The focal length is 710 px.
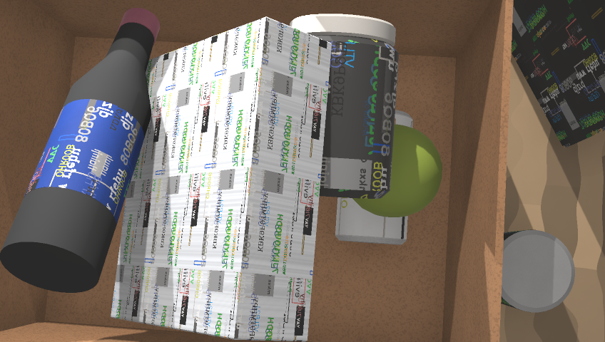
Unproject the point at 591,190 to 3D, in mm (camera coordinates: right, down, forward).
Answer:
(282, 19, 694)

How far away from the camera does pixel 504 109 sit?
19.15 inches

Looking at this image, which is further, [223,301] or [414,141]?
[414,141]

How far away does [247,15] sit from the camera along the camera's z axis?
626 mm

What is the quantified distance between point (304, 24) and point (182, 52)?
9.4cm

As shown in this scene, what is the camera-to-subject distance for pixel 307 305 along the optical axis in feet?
1.502

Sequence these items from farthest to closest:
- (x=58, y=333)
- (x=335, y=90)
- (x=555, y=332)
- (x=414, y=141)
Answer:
(x=555, y=332)
(x=58, y=333)
(x=414, y=141)
(x=335, y=90)

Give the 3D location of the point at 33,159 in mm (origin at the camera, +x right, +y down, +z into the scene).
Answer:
(-247, -10, 656)

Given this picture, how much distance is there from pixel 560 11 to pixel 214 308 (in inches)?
14.12

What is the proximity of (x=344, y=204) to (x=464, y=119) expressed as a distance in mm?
131

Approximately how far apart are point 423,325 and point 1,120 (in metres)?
0.423

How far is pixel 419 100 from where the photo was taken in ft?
2.327

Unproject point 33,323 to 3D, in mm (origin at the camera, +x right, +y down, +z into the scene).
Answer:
(-256, 145, 677)

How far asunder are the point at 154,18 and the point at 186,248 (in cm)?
20.2

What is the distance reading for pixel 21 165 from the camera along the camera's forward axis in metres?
0.632

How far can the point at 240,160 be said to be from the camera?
0.445m

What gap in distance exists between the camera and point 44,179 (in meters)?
0.442

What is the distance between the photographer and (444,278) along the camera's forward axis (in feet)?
2.260

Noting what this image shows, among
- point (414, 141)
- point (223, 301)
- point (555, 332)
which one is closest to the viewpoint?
point (223, 301)

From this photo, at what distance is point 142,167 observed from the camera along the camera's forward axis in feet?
1.764

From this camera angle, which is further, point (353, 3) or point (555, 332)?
point (555, 332)

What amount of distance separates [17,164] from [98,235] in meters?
0.230
